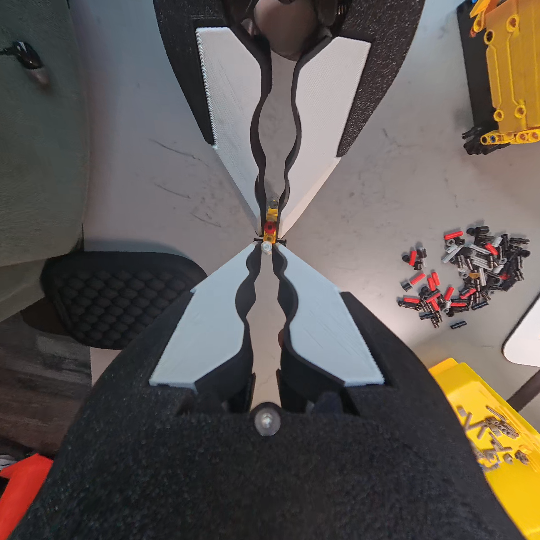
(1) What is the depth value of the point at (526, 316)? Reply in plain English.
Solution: 27.2 cm, roughly.
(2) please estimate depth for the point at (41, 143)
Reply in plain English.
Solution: The camera is 17.2 cm from the point at (41, 143).
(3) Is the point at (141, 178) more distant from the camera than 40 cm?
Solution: nope
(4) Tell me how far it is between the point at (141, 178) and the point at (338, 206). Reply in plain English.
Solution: It's about 19.3 cm.
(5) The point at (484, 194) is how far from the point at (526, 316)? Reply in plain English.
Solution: Roughly 16.3 cm.
